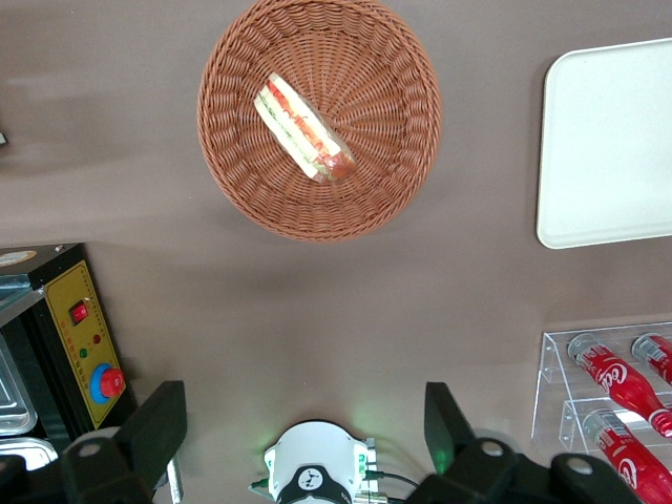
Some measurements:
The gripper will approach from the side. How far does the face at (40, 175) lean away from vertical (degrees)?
90
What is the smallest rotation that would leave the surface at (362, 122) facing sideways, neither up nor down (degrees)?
89
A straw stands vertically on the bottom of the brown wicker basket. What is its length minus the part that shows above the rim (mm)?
47
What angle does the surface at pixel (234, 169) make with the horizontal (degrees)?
60
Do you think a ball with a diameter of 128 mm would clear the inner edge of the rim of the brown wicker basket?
Yes.
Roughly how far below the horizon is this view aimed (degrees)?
69
